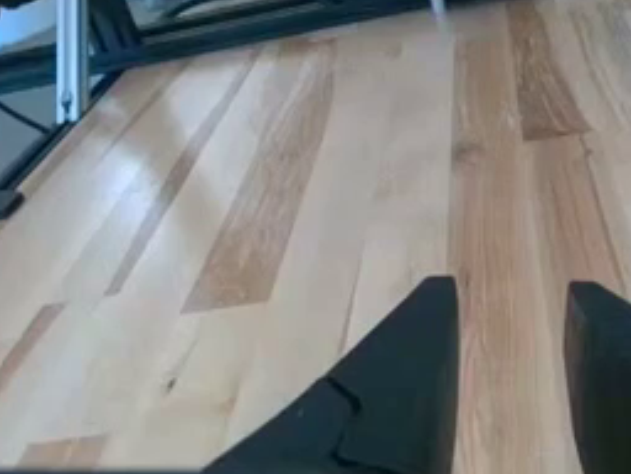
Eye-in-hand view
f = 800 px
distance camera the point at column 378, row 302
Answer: Around 0.372 m
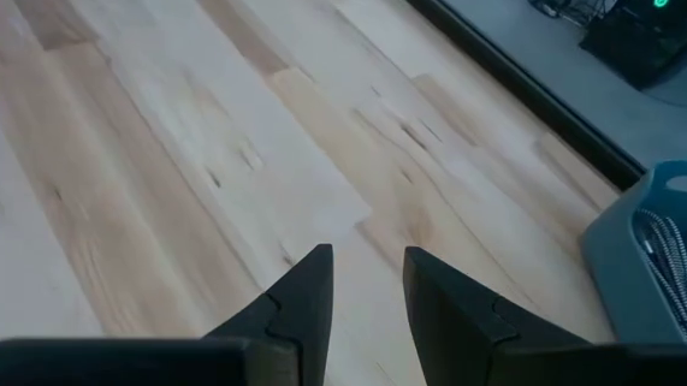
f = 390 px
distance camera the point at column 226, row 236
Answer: Around 0.240 m
